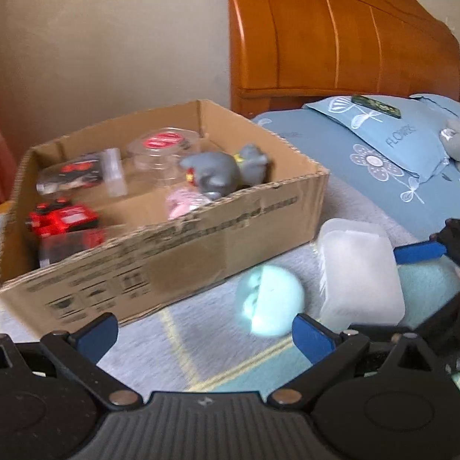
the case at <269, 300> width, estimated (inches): 2.0
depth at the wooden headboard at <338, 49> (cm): 67.0
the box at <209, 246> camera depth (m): 0.186
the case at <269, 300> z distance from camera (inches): 7.4
